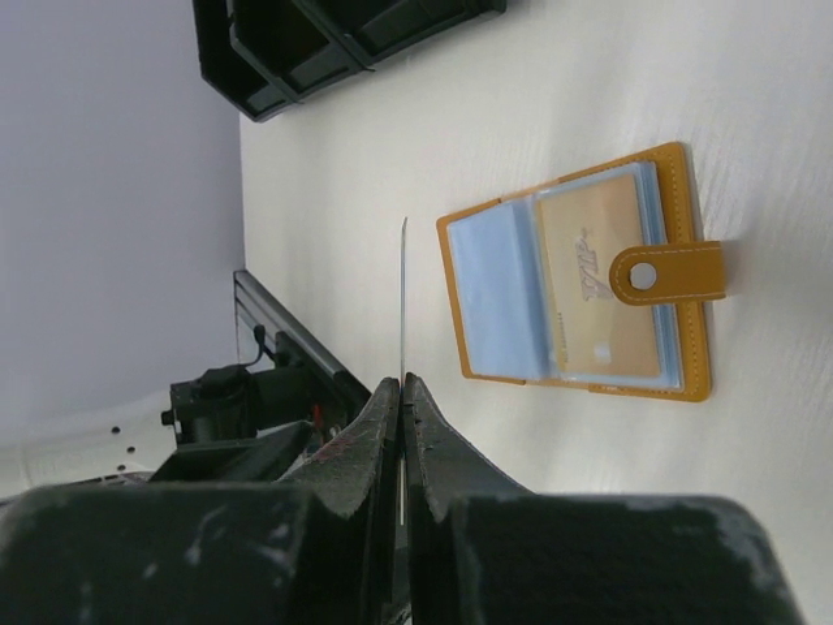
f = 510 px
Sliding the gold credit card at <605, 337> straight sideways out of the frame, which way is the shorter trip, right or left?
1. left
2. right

2.

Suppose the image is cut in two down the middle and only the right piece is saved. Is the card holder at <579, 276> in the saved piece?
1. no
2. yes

2.

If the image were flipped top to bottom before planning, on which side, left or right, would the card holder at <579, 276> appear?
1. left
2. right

2.

